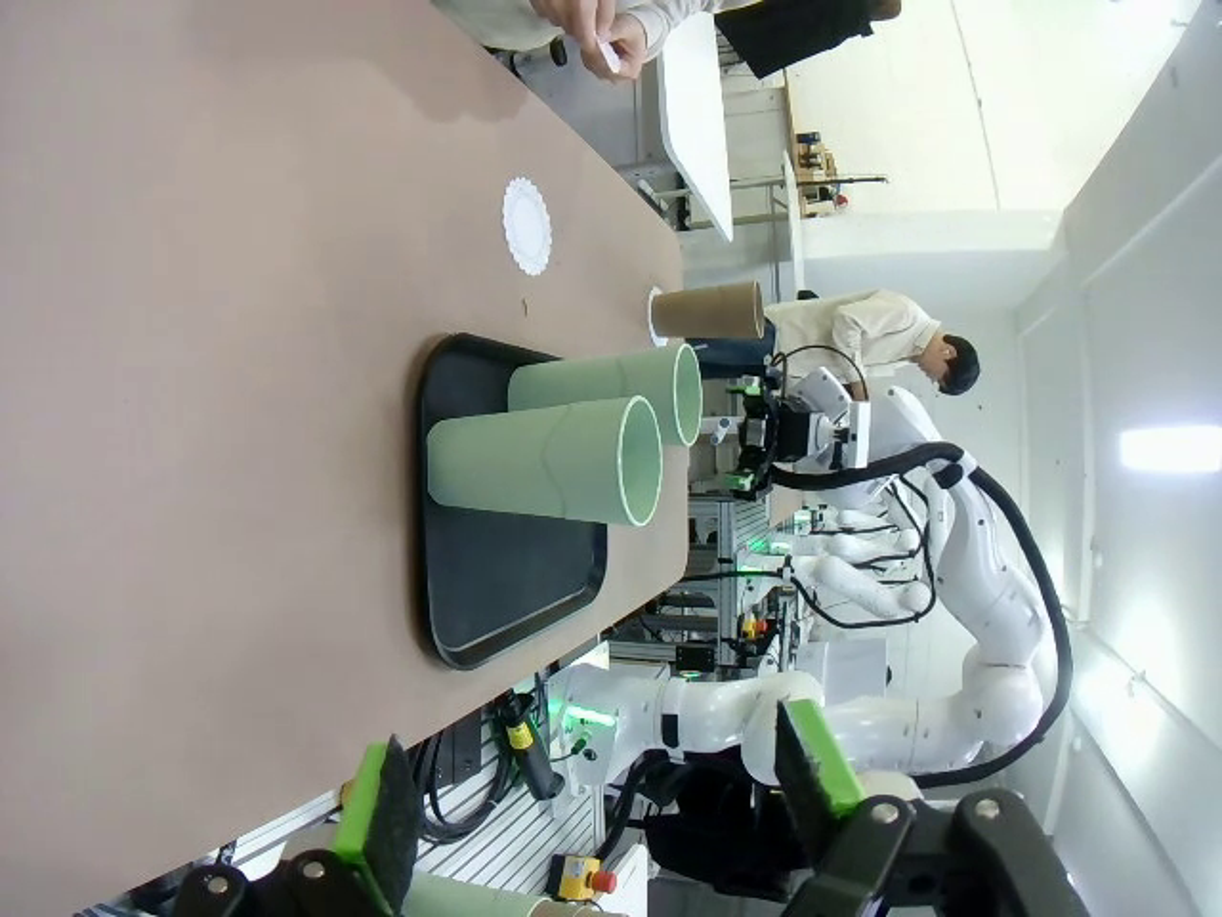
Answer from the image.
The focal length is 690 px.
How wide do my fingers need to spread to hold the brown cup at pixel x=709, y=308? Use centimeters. About 7.7 centimeters.
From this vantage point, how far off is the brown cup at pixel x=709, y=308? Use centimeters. About 97.1 centimeters.
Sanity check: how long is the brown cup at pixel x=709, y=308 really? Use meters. About 0.166 meters.
